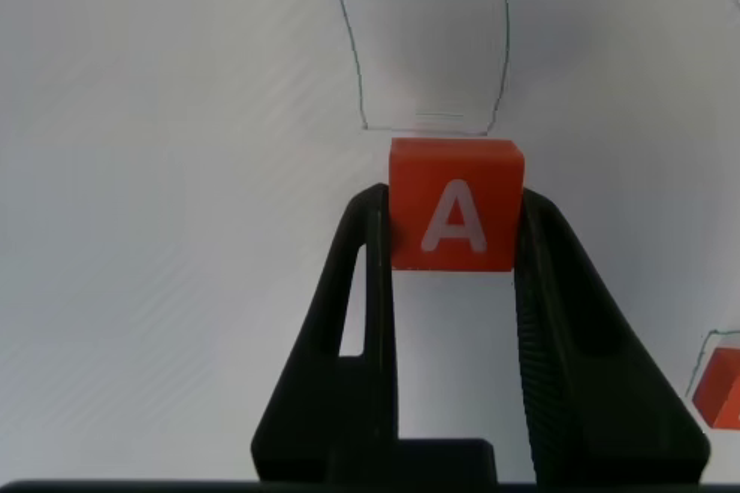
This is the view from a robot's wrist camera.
Input: Width of the block at <453, 174> please.
(1) 0.029 m (2) 0.221 m (3) 0.113 m (4) 0.057 m
Output: 1
